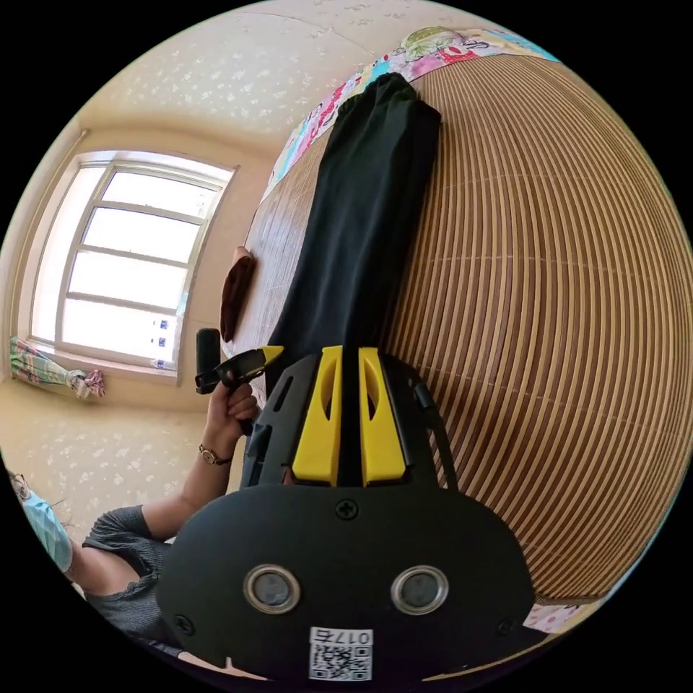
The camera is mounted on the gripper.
The actual distance between the spot at (178, 277) and the spot at (204, 251) is close to 33 cm.
The actual distance between the spot at (242, 218) and the spot at (195, 256) is close to 49 cm.
The real-world distance between the spot at (197, 302) and the spot at (211, 312) is approximately 15 cm.
